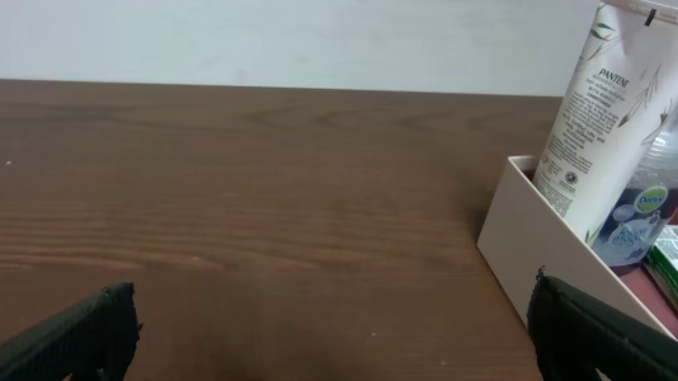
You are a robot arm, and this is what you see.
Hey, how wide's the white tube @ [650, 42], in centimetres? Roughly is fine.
It measures about 6 centimetres.

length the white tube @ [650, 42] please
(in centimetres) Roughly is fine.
Around 12 centimetres, longest side.

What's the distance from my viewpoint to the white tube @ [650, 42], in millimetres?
Close to 214 millimetres.

